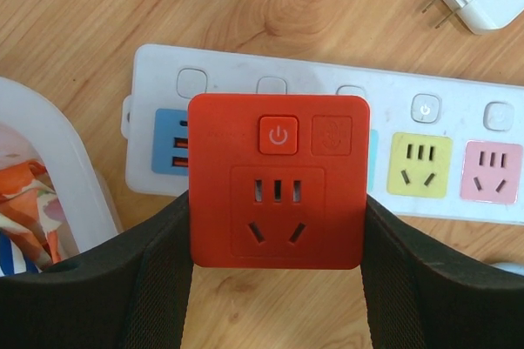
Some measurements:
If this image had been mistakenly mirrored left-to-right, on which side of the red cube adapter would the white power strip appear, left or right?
left
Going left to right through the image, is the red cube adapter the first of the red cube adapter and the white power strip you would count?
yes
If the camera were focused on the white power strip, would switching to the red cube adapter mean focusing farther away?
no
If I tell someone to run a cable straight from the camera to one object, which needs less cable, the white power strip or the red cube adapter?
the red cube adapter
